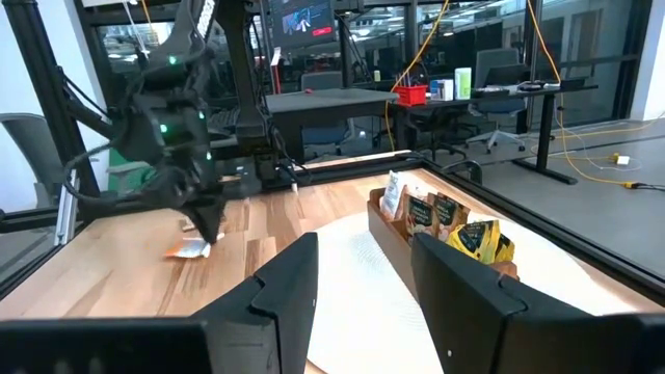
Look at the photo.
Is the surface at (477, 76) less than 490 centimeters away from where the picture was taken? (Y/N) Y
is the surface at (311, 175) closer than 120 centimeters to the camera
(Y/N) Y
Distance of the surface at (343, 187) from the lens (centimeters)? Reply in plain English. The surface at (343, 187) sits 73.2 centimeters from the camera.
How far away from the viewer does the surface at (426, 228) sit (centimeters)? Reply in plain English. The depth at the surface at (426, 228) is 40.6 centimeters.
